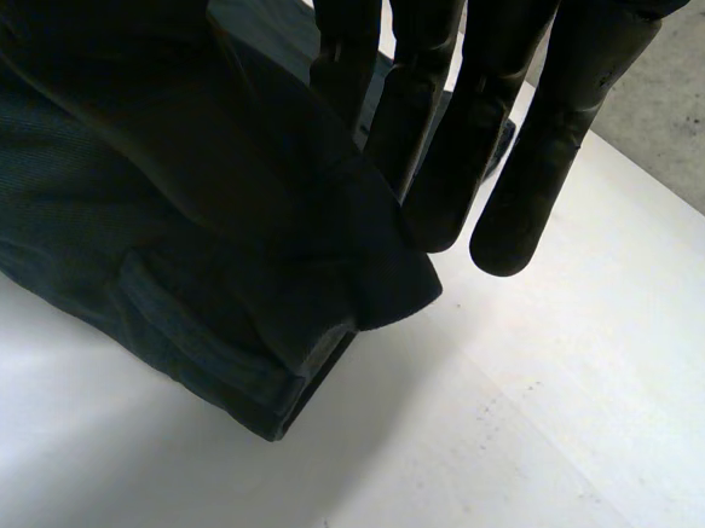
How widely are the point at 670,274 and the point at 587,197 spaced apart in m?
0.095

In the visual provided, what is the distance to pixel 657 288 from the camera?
358mm

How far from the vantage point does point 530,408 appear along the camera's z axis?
0.677 ft

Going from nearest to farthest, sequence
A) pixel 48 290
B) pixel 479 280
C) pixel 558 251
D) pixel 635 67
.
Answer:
pixel 48 290 → pixel 479 280 → pixel 558 251 → pixel 635 67

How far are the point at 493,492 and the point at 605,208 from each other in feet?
1.145

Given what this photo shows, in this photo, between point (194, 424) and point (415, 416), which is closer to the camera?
point (194, 424)

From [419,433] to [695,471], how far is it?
0.508 ft

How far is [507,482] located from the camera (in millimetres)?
174

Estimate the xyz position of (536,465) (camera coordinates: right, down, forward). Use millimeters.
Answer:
(72, 79, 186)

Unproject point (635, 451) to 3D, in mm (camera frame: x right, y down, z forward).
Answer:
(131, 86, 217)

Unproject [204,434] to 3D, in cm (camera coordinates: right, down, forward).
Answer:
(-4.4, 5.1, 14.2)

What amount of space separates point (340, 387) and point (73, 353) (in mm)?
87

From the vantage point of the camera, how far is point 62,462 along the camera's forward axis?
0.124m

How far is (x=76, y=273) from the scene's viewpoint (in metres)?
0.131

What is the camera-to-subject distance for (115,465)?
128 millimetres

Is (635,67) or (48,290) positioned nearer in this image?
(48,290)

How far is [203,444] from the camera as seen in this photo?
0.460 feet

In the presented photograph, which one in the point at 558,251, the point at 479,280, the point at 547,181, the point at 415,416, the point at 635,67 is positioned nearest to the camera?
the point at 547,181

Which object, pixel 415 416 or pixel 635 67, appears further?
pixel 635 67

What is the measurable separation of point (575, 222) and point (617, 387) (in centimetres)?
16.6

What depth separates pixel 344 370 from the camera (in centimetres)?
17.9

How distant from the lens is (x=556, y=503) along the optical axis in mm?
177

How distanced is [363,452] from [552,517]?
0.076 m
